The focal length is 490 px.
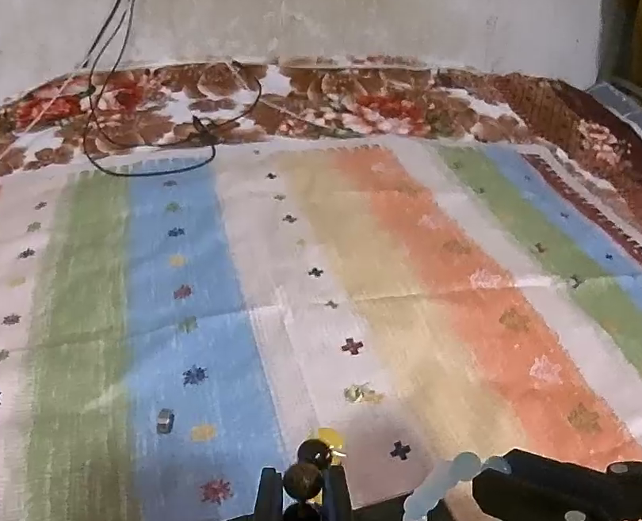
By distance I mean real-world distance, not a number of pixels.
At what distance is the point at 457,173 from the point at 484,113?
0.302m

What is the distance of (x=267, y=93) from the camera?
3.046 ft

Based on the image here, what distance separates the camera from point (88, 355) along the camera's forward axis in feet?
1.304

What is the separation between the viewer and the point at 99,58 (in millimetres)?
901

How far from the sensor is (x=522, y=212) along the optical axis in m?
0.718

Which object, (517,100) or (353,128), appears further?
(517,100)

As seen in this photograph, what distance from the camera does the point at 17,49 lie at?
0.819m

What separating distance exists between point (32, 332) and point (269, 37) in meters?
0.817

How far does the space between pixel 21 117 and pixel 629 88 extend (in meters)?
1.478

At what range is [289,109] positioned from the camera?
0.905 meters

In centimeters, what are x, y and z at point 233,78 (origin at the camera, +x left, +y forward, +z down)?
(17.1, 94.2, -37.9)

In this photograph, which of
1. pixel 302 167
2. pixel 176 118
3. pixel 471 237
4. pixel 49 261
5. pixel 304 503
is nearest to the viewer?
pixel 304 503

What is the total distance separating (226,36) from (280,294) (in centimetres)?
72.7

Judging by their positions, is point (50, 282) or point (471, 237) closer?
point (50, 282)

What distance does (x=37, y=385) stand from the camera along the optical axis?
1.180 ft

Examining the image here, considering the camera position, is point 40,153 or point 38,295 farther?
point 40,153

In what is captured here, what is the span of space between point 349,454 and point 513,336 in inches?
9.10

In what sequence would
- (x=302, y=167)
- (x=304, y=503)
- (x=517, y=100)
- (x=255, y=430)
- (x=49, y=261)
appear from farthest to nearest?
1. (x=517, y=100)
2. (x=302, y=167)
3. (x=49, y=261)
4. (x=255, y=430)
5. (x=304, y=503)

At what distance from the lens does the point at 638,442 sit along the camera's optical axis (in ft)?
1.195

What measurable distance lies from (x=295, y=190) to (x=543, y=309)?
14.20 inches

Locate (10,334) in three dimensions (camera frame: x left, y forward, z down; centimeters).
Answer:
(30.5, 40.7, 5.9)

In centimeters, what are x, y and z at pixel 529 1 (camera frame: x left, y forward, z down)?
(-53.5, 106.6, -70.5)

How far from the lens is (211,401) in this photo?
1.217 ft
